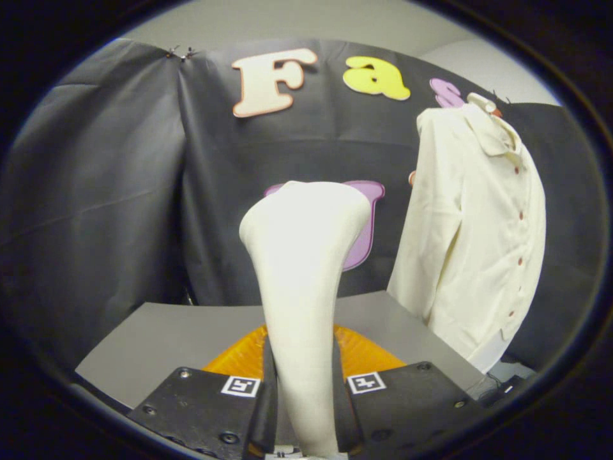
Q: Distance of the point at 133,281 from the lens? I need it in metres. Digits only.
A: 0.365
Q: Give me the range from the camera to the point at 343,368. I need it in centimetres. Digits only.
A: 7.8
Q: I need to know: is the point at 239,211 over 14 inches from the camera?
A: Yes.
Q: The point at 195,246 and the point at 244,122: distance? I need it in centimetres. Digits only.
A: 40.4
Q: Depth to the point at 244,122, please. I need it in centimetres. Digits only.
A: 47.2
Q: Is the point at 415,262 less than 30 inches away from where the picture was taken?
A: Yes.
